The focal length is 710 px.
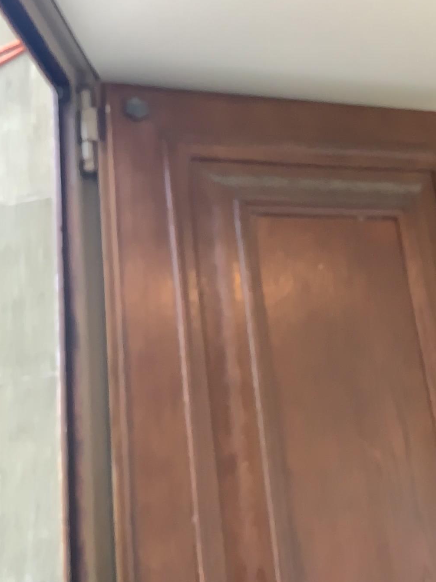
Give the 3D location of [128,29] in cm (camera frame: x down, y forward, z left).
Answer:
(-64, 176, 22)

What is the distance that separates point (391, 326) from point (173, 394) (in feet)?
1.94

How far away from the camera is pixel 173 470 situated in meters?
1.50

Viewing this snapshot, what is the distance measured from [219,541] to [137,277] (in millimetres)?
617

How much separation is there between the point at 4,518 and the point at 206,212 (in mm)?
891

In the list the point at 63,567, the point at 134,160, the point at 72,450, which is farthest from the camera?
the point at 134,160

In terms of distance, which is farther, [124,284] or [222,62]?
[222,62]

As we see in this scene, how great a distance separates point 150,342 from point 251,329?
237 mm

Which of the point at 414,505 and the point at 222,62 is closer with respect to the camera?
the point at 414,505

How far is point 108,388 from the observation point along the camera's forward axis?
159 cm

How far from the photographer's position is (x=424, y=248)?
188cm

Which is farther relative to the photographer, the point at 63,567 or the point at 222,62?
the point at 222,62

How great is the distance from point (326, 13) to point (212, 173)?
477 millimetres

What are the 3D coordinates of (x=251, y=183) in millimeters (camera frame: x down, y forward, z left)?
(-275, 1817, -87)

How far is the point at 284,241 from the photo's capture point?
5.83 feet

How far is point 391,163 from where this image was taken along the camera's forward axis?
77.1 inches

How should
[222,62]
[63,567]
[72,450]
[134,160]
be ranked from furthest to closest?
[222,62], [134,160], [72,450], [63,567]

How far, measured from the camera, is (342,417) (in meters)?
1.64

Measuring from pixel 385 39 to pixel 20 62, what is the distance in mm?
1051

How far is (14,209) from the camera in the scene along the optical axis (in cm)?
198

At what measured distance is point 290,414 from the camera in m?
1.61

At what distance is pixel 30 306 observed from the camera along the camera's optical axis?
6.16 feet

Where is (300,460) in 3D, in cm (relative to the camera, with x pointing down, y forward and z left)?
(38, 158, -19)
